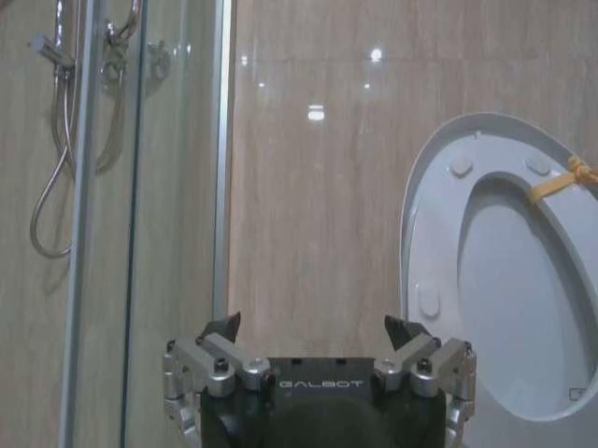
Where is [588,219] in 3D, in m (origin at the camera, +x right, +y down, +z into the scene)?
(0.466, -0.017, 0.481)

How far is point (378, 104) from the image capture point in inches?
32.50

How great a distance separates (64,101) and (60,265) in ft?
1.186

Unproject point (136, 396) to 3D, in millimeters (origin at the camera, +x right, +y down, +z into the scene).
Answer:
(-262, 195, 480)

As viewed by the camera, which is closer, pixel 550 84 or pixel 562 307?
pixel 562 307

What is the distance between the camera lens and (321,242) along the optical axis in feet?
2.580

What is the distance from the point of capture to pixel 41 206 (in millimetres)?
848

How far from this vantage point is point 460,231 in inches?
19.88

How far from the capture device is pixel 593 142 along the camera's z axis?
0.752m

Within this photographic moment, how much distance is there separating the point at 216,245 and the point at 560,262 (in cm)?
71.2

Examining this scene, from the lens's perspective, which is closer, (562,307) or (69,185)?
(562,307)

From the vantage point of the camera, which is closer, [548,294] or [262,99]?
[548,294]

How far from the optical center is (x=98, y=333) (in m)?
0.398

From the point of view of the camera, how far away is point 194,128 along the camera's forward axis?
0.683 m

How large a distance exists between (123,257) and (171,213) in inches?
6.16

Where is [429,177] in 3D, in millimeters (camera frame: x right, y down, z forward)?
(238, -77, 556)

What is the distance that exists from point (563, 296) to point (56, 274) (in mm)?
1175

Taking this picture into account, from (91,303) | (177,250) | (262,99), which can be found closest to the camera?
(91,303)

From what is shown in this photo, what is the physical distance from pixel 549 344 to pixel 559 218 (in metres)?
0.158

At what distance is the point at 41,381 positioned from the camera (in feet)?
2.610

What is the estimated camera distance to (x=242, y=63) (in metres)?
0.862

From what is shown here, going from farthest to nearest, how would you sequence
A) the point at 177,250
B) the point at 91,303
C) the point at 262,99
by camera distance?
the point at 262,99
the point at 177,250
the point at 91,303

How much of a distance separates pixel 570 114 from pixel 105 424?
1.115m
